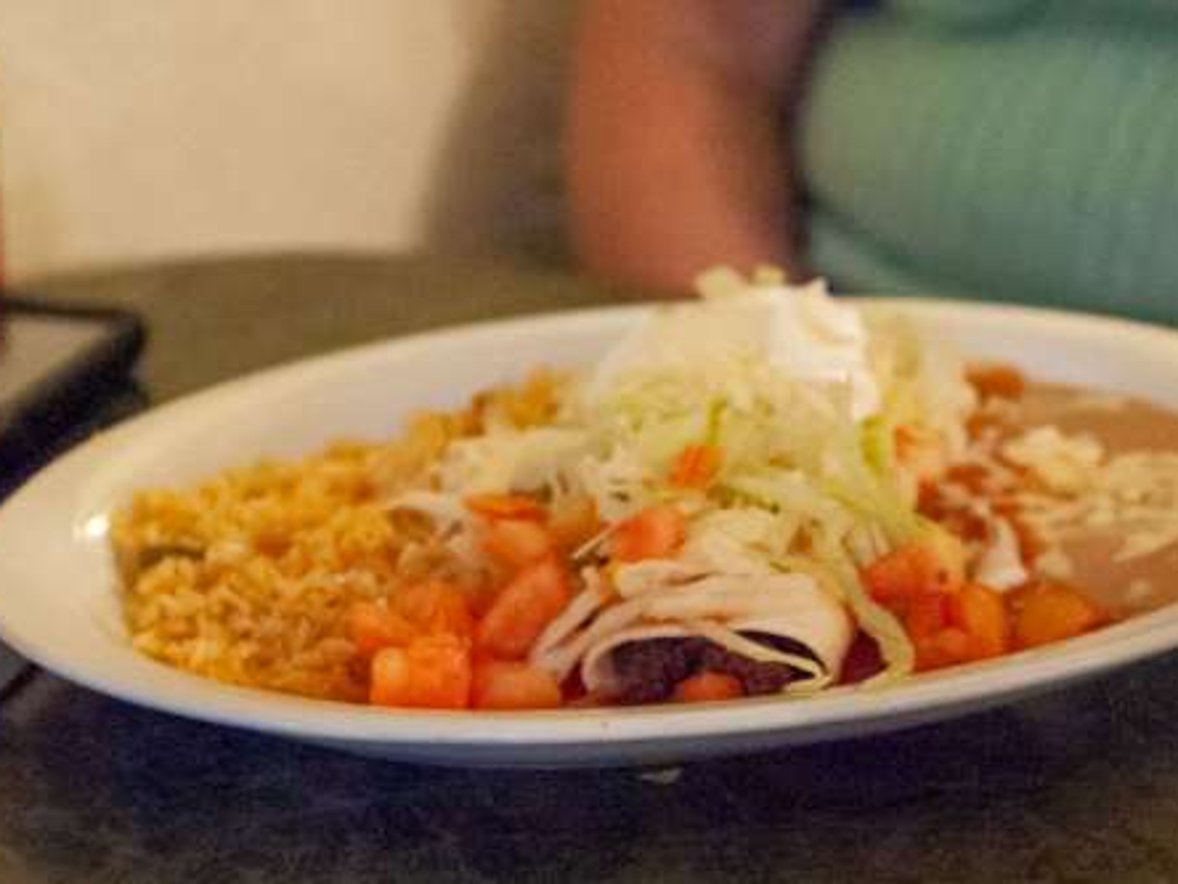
- how much further is point (1147,104) than the plate of food at pixel (680,529) from the cam
(Unit: centimeters) Number only.
= 22.1
- Work out how far the yellow rice is from the camera's viewpoint. (Unit: centimeters) Number only.
= 65.8
- Can you tell how far the diced tomato at pixel (423,672) is from the camera? (Unit: centimeters) Number only.
= 59.1
- what's the real distance the diced tomato at pixel (423,672) to point (632,532)
(Unit: centimeters) Number only.
= 5.6
- which of point (632,532) and point (205,431) does the camera see from farther away
= point (205,431)
